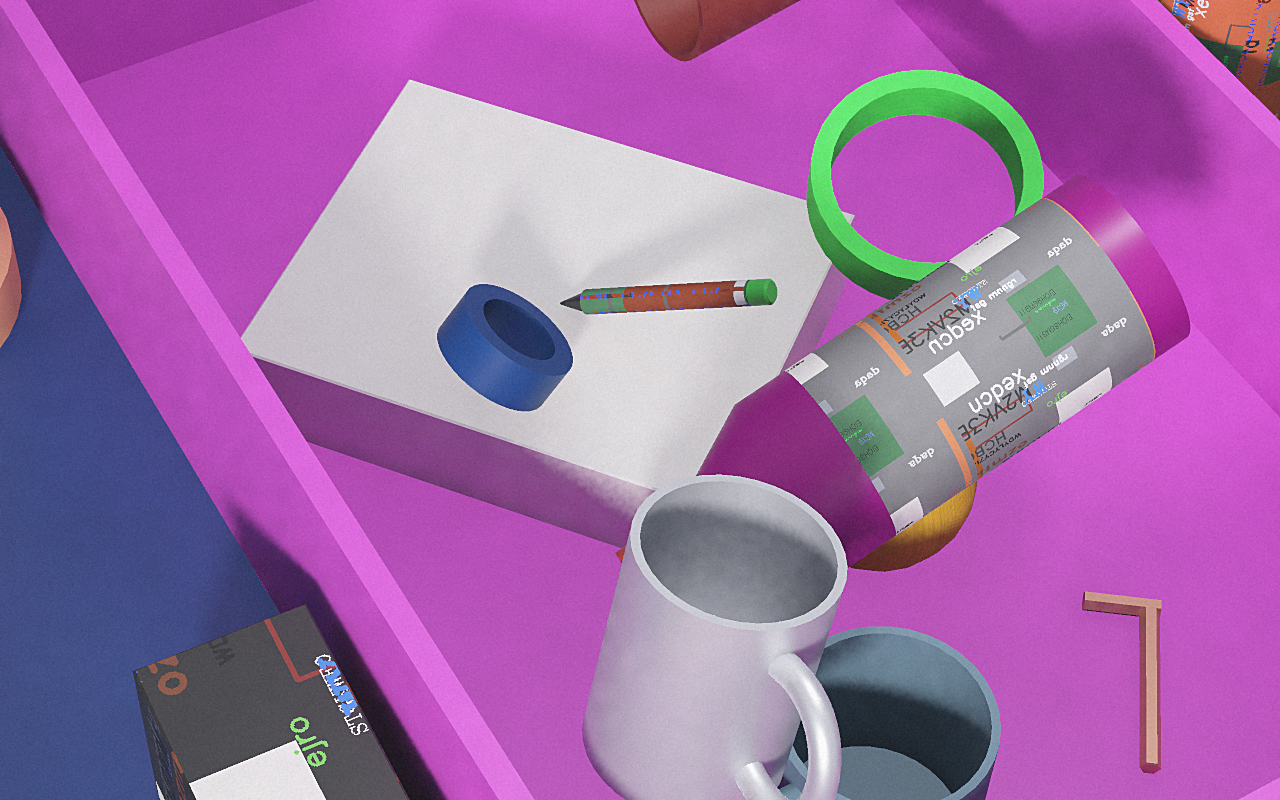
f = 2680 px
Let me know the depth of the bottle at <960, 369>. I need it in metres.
0.902
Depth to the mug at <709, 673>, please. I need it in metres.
0.805
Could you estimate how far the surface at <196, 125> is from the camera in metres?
1.162
